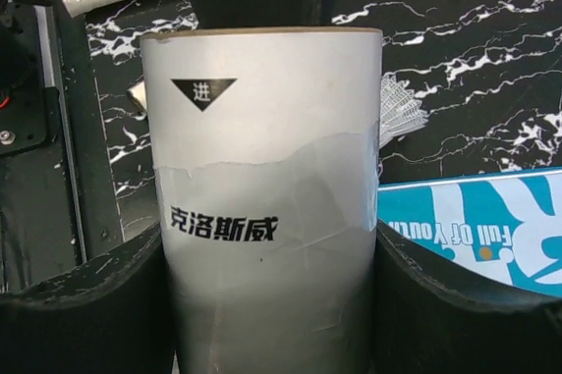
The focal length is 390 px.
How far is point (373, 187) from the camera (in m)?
0.095
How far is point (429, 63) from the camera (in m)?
0.437
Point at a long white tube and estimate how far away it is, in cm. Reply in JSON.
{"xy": [264, 214], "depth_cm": 7.8}
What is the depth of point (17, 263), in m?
0.338
